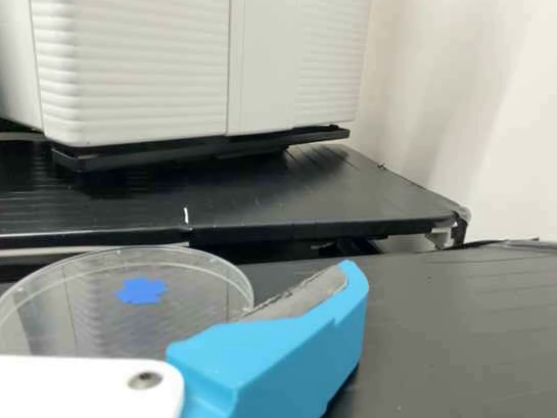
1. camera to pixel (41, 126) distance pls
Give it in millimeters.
roughly 318 mm
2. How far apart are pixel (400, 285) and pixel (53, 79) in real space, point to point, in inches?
roughly 9.7 in
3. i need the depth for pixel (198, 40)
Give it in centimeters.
roughly 33.4 cm
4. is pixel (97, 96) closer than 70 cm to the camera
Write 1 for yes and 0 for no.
1
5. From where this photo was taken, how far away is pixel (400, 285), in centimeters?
roughly 20.8 cm
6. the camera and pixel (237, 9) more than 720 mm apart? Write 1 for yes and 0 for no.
0
